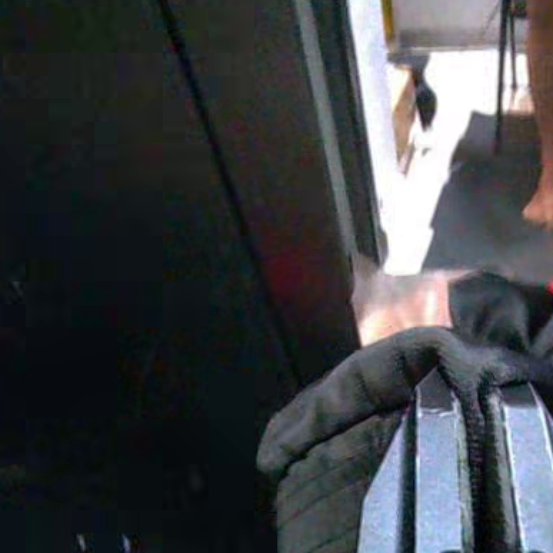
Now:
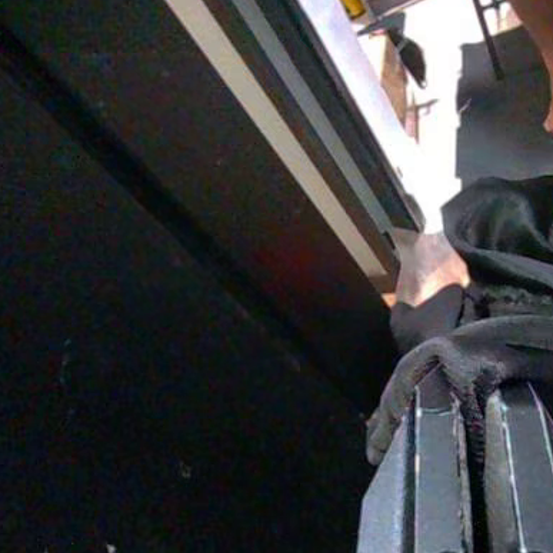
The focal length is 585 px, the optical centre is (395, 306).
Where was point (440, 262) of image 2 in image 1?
[390, 302]
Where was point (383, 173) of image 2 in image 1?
[367, 200]
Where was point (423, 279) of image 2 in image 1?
[369, 311]
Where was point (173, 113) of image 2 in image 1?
[266, 125]
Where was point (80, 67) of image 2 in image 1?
[215, 65]
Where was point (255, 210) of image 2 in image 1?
[296, 231]
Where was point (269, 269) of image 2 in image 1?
[290, 288]
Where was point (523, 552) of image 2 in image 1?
on the gripper
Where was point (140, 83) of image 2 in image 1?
[251, 91]
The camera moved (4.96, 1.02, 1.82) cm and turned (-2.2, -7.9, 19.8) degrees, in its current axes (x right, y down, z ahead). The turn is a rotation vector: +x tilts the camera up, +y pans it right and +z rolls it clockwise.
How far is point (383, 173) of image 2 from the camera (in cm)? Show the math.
Match in image 1: (367, 200)
Lens distortion: small
With the camera's turn undone = (367, 200) rotated by (2.2, 7.9, -19.8) degrees = (408, 179)
Shift in x = 408 - 383 = 25 px
Pixels from centre = 408 - 395 = 13 px
Depth = (focal length * move right - pixels from centre * move ahead) / shift = (585 * 4.96 - 13 * 1.82) / 25 = (2901.6 - 23.66) / 25 = 2877.94 / 25 = 115.1 cm
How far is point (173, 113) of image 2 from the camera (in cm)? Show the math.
Match in image 1: (266, 125)
Lens distortion: small
With the camera's turn undone = (266, 125) rotated by (2.2, 7.9, -19.8) degrees = (290, 146)
Shift in x = 290 - 173 = 117 px
Pixels from centre = 290 - 395 = -105 px
Depth = (focal length * move right - pixels from centre * move ahead) / shift = (585 * 4.96 - (-105) * 1.82) / 117 = (2901.6 - (-191.1)) / 117 = 3092.7 / 117 = 26.4 cm
